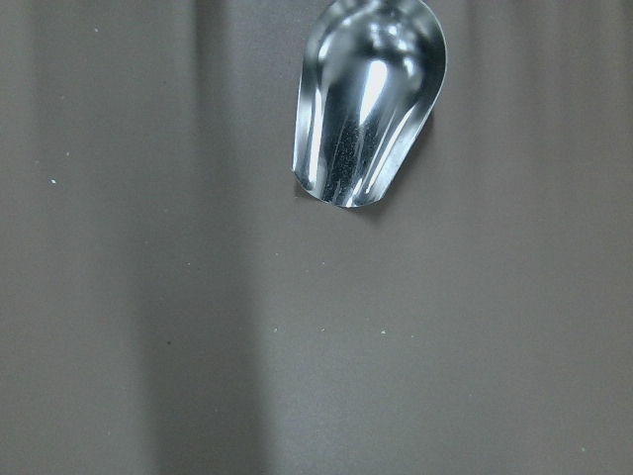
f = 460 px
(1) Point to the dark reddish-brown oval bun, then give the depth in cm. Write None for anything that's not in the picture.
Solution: None
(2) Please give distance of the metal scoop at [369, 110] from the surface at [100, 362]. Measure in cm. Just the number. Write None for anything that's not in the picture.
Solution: 27.2
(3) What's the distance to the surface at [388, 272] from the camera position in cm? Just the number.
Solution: 34.7
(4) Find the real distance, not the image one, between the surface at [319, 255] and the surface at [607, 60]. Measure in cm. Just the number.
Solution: 26.5
